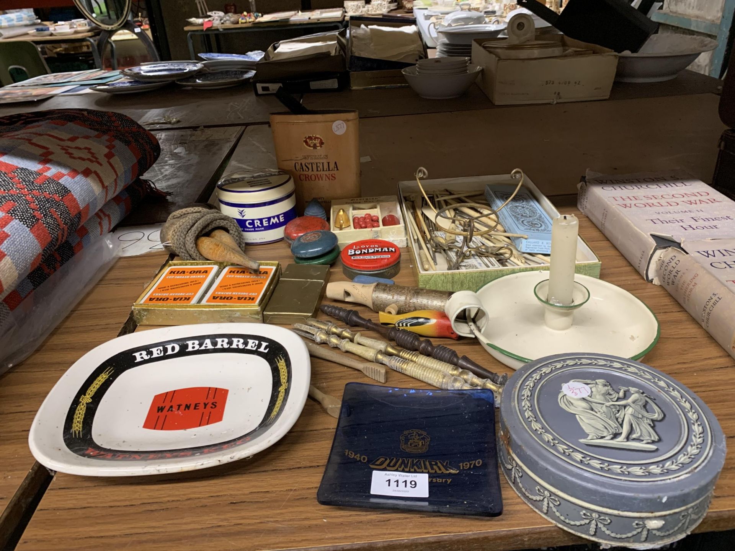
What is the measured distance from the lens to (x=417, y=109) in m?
1.38

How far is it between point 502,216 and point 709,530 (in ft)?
1.73

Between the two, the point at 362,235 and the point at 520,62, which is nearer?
the point at 362,235

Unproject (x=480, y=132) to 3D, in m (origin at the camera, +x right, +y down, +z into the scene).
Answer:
(0.29, -0.37, 1.34)

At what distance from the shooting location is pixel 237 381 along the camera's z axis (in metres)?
0.58

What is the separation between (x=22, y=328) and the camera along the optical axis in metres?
0.69

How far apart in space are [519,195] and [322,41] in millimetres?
1468

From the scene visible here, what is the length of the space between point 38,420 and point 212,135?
102 centimetres

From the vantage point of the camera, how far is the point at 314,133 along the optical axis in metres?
0.88

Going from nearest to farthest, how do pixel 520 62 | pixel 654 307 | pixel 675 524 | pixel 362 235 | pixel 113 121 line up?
1. pixel 675 524
2. pixel 654 307
3. pixel 362 235
4. pixel 113 121
5. pixel 520 62

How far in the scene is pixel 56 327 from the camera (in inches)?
28.3

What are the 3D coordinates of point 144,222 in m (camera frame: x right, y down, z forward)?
(-0.43, -0.10, 1.01)

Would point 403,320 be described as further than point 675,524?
Yes

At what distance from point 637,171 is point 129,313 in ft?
3.26

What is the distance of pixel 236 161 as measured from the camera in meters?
1.31

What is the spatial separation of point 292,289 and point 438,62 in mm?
895

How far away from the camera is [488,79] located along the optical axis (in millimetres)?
1382

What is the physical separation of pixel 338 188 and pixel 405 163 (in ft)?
1.09

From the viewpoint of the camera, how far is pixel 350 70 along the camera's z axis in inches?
71.8

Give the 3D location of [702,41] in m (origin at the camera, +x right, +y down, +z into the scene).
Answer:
(0.85, -0.59, 1.32)

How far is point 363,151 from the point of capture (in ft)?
4.33

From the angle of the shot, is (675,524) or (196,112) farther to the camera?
(196,112)

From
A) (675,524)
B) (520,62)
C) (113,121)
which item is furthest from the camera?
(520,62)
